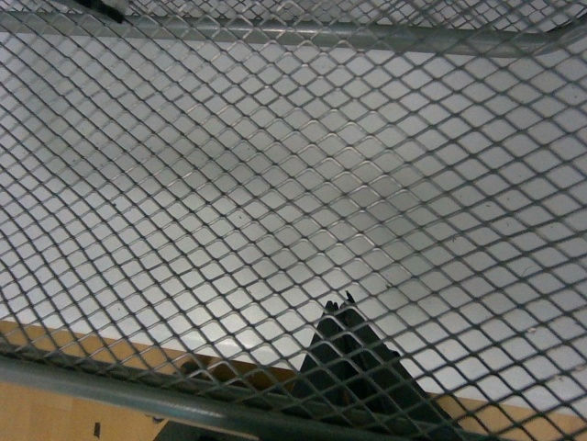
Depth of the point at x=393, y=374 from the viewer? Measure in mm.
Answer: 72 mm
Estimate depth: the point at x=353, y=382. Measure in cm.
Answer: 7.6 cm
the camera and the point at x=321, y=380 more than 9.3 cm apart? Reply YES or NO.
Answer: NO
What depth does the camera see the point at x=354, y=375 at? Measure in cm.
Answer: 7.7 cm
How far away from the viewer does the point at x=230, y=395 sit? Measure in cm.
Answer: 6.8 cm
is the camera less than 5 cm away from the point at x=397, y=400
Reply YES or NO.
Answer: NO
